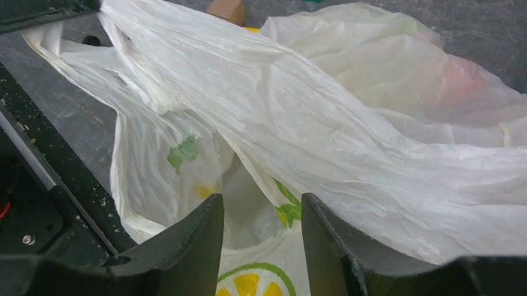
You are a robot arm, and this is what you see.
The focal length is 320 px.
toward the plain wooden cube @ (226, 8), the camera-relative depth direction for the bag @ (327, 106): farther
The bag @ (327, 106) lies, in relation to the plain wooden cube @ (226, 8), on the right side of it in the image.
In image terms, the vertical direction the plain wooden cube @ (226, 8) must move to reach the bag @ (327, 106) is down.
